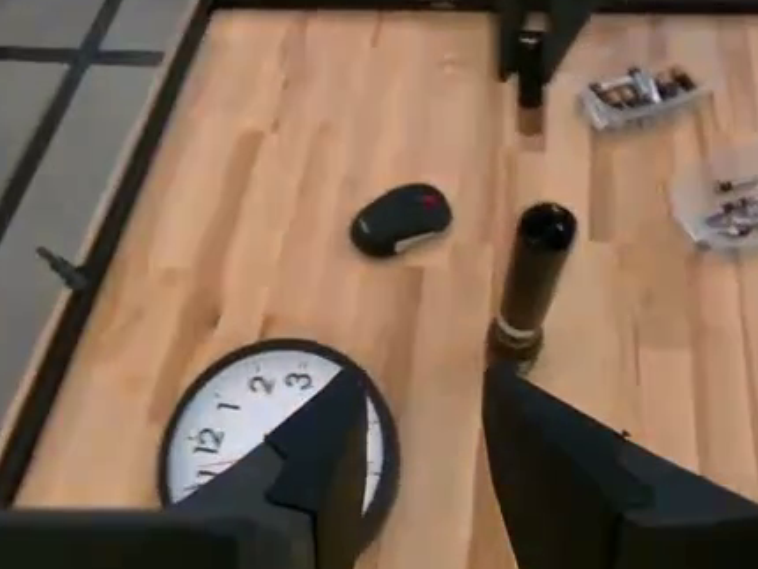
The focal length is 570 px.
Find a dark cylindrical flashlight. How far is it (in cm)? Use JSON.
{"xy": [547, 222], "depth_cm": 35.9}
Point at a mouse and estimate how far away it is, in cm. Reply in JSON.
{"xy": [406, 217], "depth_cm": 58.2}
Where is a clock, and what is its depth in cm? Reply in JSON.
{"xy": [245, 393], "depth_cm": 52.4}
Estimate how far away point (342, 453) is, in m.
0.07
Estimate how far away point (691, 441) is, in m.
0.49
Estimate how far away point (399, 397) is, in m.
0.53
